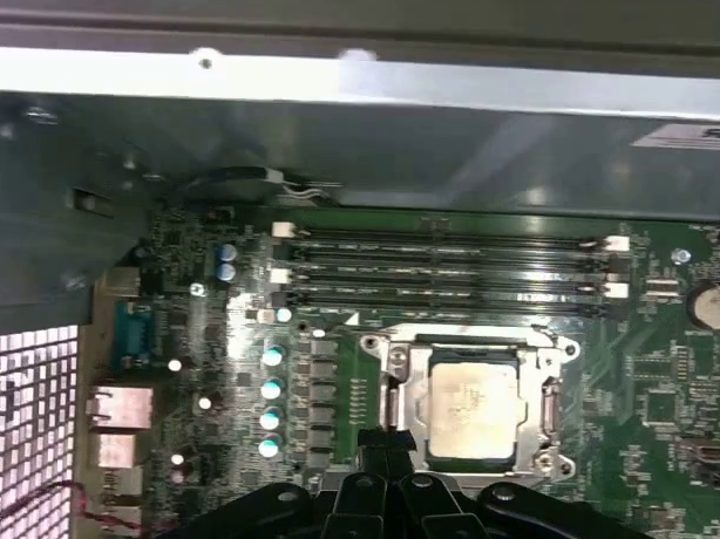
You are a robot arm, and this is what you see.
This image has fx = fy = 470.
Straight-line distance, the spot at pixel (x=702, y=197) to the green motherboard at pixel (x=663, y=395): ninety-nine millimetres.
Straight-line distance, the spot at pixel (x=194, y=232) to the spot at pixel (x=365, y=279): eighty-five millimetres.
Straight-line distance, the spot at pixel (x=25, y=189) to the spot at pixel (x=455, y=196): one hundred fifty millimetres.
Straight-line distance, the spot at pixel (x=673, y=449) to the spot at pixel (x=393, y=363): one hundred forty-two millimetres.
